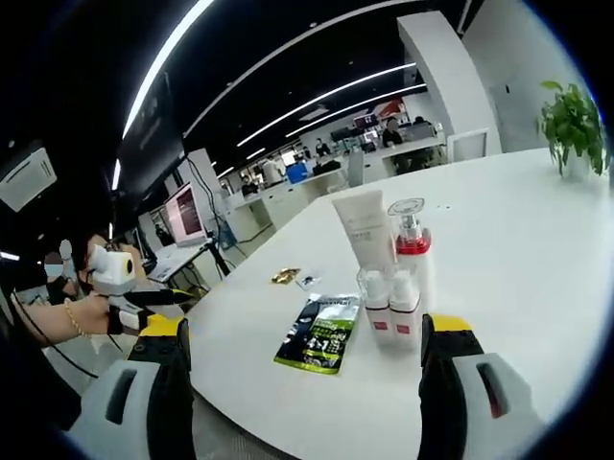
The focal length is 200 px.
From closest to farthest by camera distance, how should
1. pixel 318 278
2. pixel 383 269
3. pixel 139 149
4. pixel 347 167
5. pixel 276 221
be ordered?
pixel 383 269, pixel 318 278, pixel 139 149, pixel 347 167, pixel 276 221

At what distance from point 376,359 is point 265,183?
5.257 metres

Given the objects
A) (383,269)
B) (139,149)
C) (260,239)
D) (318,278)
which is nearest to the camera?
(383,269)

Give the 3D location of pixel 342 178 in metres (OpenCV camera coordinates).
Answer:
(0.556, -0.767, 2.898)

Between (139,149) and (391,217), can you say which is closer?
(391,217)

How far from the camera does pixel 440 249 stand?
34.0 cm

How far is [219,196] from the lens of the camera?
387.6 cm

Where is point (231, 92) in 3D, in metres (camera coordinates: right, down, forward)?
(-1.270, -2.422, 2.788)

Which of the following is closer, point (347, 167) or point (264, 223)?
point (347, 167)

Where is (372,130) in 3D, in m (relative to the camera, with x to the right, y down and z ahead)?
(1.768, -2.584, 4.590)

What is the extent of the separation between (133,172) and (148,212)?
557.3 centimetres

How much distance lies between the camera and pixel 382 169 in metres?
2.232

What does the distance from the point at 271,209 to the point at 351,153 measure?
1571 millimetres

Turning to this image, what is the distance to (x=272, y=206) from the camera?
3172 mm

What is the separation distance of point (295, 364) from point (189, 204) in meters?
0.706

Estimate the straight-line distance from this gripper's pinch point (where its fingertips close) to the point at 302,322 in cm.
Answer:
23.1

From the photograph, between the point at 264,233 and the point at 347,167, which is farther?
the point at 264,233

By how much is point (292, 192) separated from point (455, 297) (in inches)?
108.80

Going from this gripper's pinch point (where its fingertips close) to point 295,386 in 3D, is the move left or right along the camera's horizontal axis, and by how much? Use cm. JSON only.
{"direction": "left", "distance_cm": 2.4}

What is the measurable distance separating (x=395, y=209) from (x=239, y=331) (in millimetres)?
375

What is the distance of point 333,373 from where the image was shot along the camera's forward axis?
0.706 feet

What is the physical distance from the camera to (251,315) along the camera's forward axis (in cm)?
41.4

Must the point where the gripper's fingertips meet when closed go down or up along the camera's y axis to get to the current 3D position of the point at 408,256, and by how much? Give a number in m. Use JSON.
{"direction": "up", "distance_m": 0.028}

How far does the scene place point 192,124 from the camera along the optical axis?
3.177m

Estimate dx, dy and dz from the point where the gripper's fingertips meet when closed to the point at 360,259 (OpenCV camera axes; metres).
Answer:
(0.057, -0.020, 0.114)

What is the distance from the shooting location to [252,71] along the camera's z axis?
2.314 m

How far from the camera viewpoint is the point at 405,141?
3.221 m
